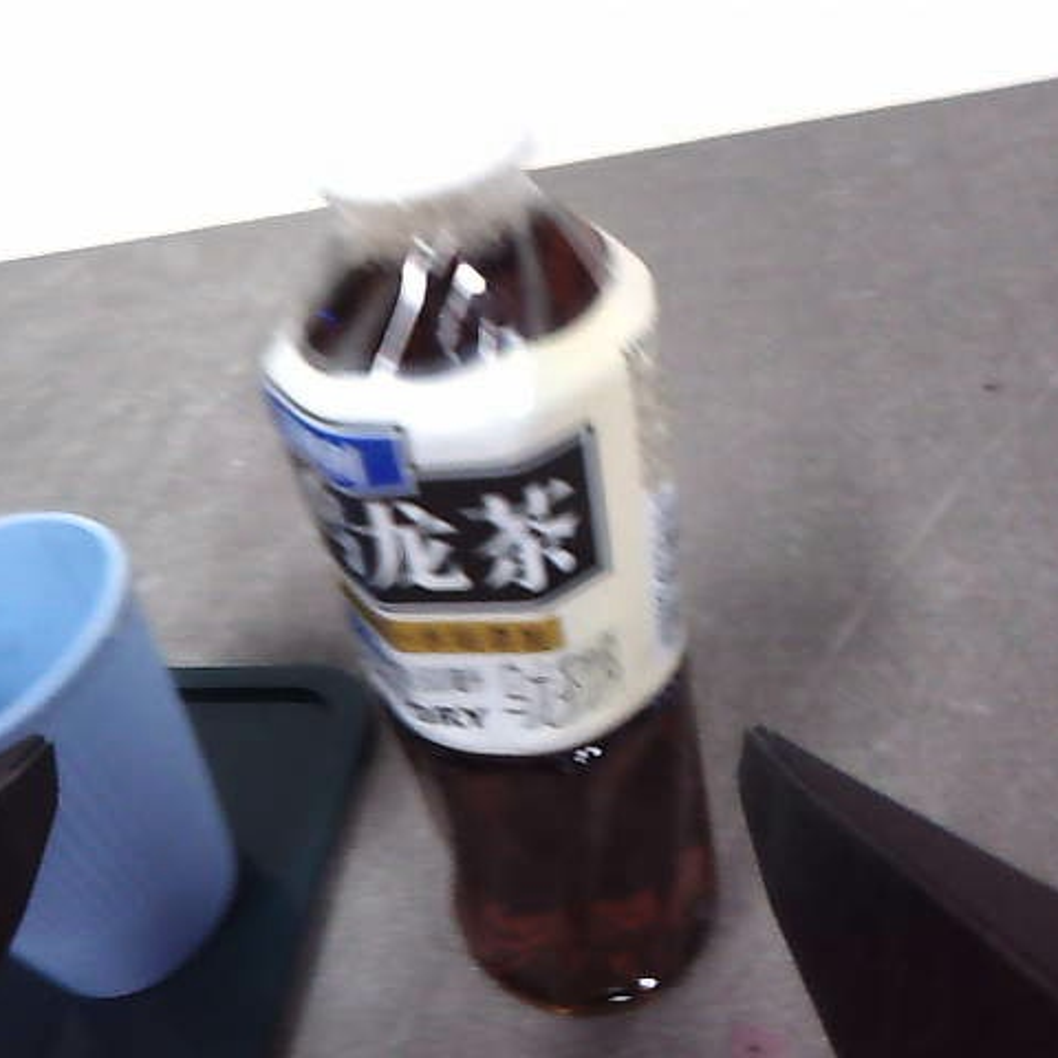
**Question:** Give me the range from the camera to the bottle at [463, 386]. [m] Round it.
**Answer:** About 0.12m.

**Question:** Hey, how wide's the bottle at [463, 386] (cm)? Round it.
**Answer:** About 5cm.

